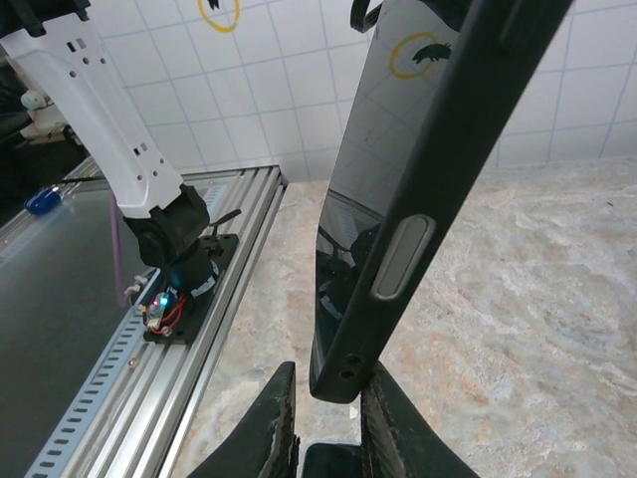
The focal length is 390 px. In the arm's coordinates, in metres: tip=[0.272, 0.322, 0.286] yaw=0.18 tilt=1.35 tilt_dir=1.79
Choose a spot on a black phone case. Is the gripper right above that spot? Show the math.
Black phone case: pixel (448, 130)
Going straight down, the gripper lands at: (330, 381)
Offset right in the image ≈ 0.026 m
Offset up in the image ≈ -0.003 m
Image right, in the arm's axes = (cos(yaw), sin(yaw)) = (cos(0.18), sin(0.18)) = (0.984, 0.179)
Image up, in the arm's axes = (-sin(yaw), cos(yaw)) = (-0.179, 0.984)
Move = offset right × image right + offset up × image up = 0.026 × (0.984, 0.179) + (-0.003) × (-0.179, 0.984) = (0.026, 0.002) m
New position = tip + move = (0.272, 0.322) + (0.026, 0.002) = (0.298, 0.324) m
Length of the move = √(0.026² + 0.002²) = 0.026 m
Lined up (within 0.02 m)? 0.026 ≥ 0.02, so no
